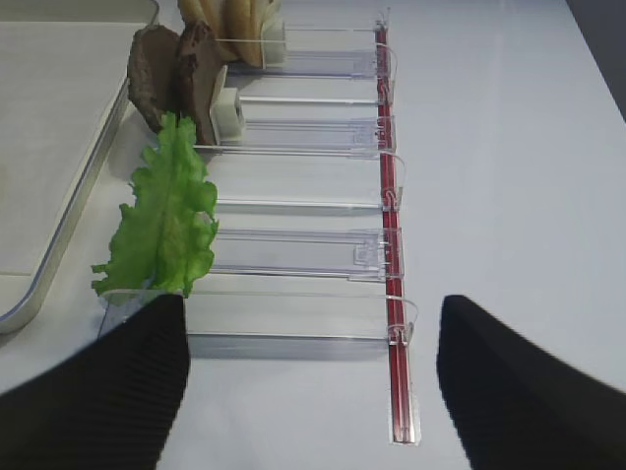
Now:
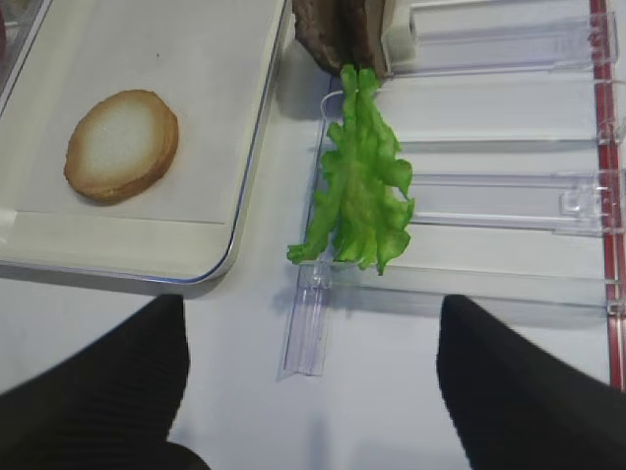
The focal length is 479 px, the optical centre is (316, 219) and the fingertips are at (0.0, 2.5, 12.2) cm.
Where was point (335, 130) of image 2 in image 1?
[148, 153]
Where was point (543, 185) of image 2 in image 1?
[341, 241]
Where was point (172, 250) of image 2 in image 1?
out of view
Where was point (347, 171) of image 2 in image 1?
[164, 205]
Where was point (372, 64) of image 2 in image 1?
[199, 128]
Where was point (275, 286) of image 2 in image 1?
[78, 337]
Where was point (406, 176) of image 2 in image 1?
[212, 198]
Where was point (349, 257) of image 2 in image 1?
[159, 287]
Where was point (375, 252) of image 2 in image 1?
[182, 278]
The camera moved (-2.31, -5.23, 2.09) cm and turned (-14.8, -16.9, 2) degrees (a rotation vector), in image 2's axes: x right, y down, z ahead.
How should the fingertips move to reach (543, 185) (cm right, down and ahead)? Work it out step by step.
Same point in image 1: (341, 241)
Lens distortion: small
With the camera's turn undone = (341, 241) rotated by (14.8, 16.9, -2) degrees = (491, 109)
Parallax in y = 109 − 185 = -76 px
Pixels from centre = 109 − 219 = -110 px
Depth = (focal length × move down − pixels from centre × move ahead) / parallax = (479 × (-5.23) − (-110) × 2.09) / (-76) = (-2505.17 − (-229.9)) / (-76) = -2275.27 / (-76) = 29.9 cm
Right of the camera = (x − centre x) × depth / focal length = (543 − 316) × 29.9 / 479 = 14.2 cm
Down from the camera = (y − centre y) × depth / focal length = (185 − 219) × 29.9 / 479 = -2.1 cm
From the fingertips = (right, down, depth) − fingertips = (14.2, -2.1, 29.9) − (0.0, 2.5, 12.2) = (14.2, -4.6, 17.7) cm
Would the fingertips close on that exact spot? no
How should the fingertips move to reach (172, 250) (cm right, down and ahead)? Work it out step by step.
Same point in image 1: out of view, so can't triangulate
Depth ≈ 35.0 cm
Right of the camera = (x − centre x) × depth / focal length = (172 − 316) × 35.0 / 479 = -10.5 cm
Down from the camera = (y − centre y) × depth / focal length = (250 − 219) × 35.0 / 479 = 2.3 cm
From the fingertips = (right, down, depth) − fingertips = (-10.5, 2.3, 35.0) − (0.0, 2.5, 12.2) = (-10.5, -0.2, 22.8) cm
Would the fingertips close on that exact spot? no
